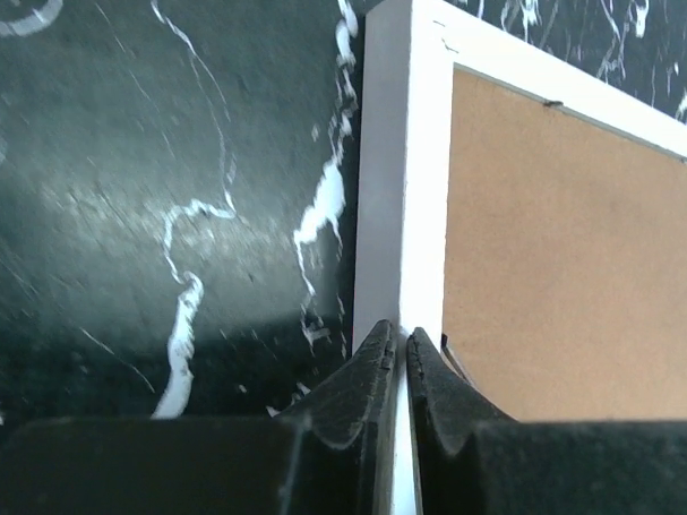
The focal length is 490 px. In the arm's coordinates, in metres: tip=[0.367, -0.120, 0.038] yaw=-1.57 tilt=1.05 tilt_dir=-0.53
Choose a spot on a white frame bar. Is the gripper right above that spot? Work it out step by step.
White frame bar: pixel (426, 40)
Going straight down, the gripper lands at: (401, 334)
Offset right in the picture ≈ 0.009 m
Offset up in the picture ≈ 0.091 m
Picture right, in the arm's axes = (cos(yaw), sin(yaw)) = (cos(-1.57), sin(-1.57)) = (0.001, -1.000)
Picture up, in the arm's axes = (-sin(yaw), cos(yaw)) = (1.000, 0.001)
Move = offset right × picture right + offset up × picture up = 0.009 × (0.001, -1.000) + 0.091 × (1.000, 0.001) = (0.091, -0.009) m
Target = tip + move = (0.367, -0.120) + (0.091, -0.009) = (0.458, -0.129) m
Length of the move = √(0.091² + (-0.009)²) = 0.091 m
Lined up (within 0.02 m)? 0.091 ≥ 0.02, so no
